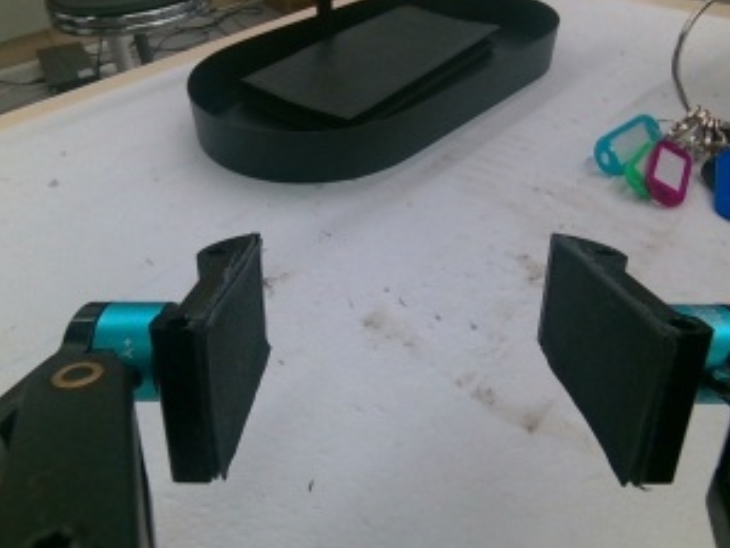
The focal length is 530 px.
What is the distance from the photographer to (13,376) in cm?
19.4

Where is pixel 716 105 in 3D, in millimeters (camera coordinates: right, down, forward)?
(227, -109, 341)

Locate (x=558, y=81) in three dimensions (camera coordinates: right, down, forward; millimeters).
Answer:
(137, -136, 373)

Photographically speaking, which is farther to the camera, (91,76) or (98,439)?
(91,76)

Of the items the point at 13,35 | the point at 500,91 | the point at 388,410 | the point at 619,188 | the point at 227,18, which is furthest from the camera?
the point at 227,18

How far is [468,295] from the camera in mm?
220

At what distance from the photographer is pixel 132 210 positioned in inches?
10.63

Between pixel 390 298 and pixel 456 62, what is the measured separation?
8.81 inches

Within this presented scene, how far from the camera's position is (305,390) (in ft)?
0.613

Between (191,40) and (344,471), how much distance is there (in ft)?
7.976

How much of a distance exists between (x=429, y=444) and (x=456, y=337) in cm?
4.7

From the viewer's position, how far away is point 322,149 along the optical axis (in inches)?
10.61

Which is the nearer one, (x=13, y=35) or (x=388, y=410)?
(x=388, y=410)

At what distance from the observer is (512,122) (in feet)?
1.077

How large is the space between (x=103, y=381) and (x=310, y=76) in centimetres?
30.5

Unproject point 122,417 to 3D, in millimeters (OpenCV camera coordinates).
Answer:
(-28, 17, 60)

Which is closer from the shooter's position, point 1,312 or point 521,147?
point 1,312

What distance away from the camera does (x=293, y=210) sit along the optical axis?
265 millimetres

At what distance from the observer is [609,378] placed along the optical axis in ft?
0.284

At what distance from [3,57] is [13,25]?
63.6 centimetres

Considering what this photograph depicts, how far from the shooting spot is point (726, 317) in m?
0.081

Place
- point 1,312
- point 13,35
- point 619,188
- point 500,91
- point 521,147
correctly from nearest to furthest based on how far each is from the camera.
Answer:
point 1,312, point 619,188, point 521,147, point 500,91, point 13,35

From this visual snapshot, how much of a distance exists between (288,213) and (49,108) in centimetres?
23.6
